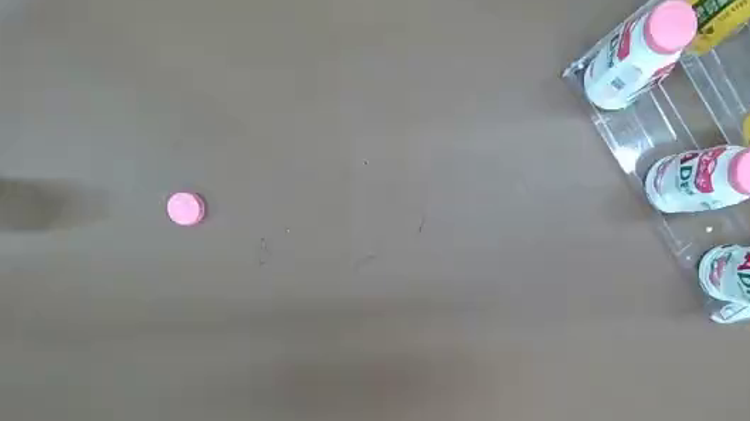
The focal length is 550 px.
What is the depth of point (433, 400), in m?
0.69
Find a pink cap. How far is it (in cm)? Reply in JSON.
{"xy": [669, 30], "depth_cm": 44.6}
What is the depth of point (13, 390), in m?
0.69
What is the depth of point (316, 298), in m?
0.67
